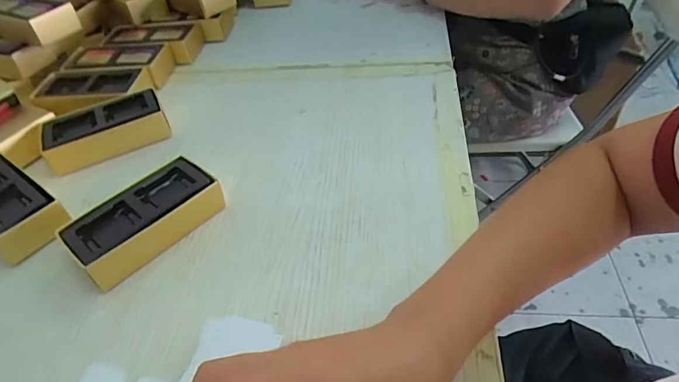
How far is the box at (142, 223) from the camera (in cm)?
36.4
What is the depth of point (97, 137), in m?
0.439
